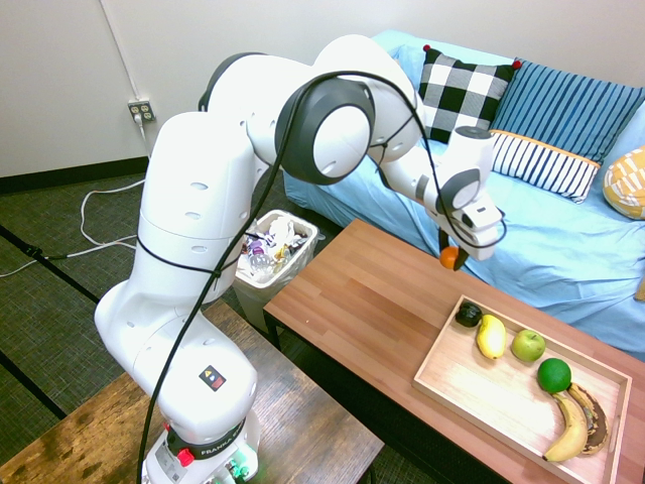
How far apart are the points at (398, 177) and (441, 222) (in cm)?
21.5
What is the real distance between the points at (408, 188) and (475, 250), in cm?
20.8
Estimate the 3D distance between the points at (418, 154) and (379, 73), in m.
0.33
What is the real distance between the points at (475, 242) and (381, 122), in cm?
43.2
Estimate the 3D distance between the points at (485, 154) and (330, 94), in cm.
48.6
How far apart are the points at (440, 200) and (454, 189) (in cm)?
2.9
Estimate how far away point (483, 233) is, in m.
0.81
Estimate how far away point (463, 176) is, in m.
0.72
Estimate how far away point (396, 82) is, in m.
0.48
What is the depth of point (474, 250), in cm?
84.0
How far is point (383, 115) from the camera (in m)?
0.49
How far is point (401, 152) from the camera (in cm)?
56.0
